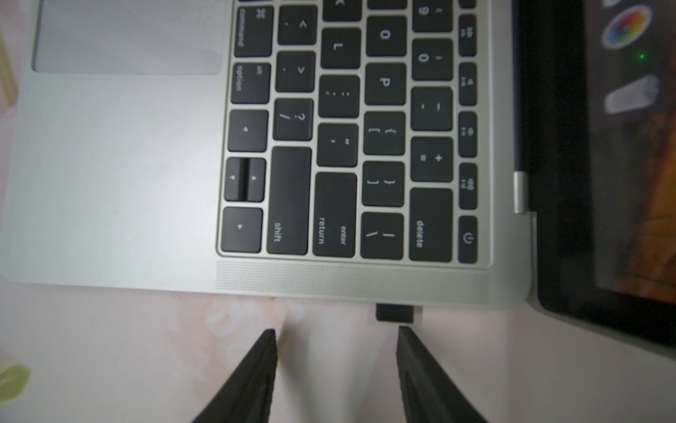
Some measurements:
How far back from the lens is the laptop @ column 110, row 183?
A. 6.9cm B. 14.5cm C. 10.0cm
C
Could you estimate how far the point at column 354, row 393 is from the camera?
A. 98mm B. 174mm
A
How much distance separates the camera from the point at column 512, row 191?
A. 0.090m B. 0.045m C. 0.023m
A
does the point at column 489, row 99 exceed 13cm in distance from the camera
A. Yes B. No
B
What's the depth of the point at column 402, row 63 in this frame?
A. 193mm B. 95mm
B
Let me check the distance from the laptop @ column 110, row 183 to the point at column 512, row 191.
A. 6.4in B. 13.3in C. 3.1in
A
